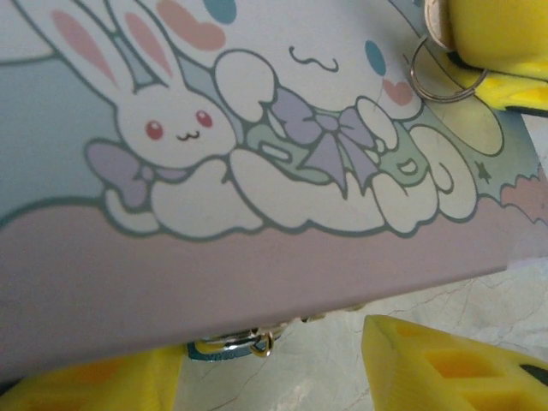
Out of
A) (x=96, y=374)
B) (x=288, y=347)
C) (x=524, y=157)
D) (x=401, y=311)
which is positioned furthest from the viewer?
(x=401, y=311)

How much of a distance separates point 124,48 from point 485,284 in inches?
8.95

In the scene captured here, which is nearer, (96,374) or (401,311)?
(96,374)

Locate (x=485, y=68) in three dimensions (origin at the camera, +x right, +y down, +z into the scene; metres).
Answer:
(0.042, -0.027, 0.064)

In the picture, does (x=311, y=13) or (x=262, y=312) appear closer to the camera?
(x=262, y=312)

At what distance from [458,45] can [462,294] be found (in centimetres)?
16.2

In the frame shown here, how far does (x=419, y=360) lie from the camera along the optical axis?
6.1 cm

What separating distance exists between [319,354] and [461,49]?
0.353 feet

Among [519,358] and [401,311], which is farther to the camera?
[401,311]

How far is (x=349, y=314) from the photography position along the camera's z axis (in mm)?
139

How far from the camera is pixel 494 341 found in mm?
187

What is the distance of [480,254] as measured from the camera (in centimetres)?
6.6

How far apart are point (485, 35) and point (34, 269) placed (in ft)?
0.249

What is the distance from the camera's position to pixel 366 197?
53 millimetres

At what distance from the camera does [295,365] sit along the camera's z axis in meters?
0.119

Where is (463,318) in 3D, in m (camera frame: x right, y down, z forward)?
(0.105, 0.060, 0.179)

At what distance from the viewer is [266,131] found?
1.81 inches

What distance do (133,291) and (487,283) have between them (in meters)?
0.227

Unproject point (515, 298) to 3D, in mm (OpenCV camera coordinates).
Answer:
(158, 59, 213)

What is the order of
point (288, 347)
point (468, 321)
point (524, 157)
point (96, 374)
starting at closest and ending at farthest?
point (96, 374) → point (524, 157) → point (288, 347) → point (468, 321)

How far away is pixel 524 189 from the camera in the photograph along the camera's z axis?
0.283 ft

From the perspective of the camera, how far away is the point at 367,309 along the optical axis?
14.5cm
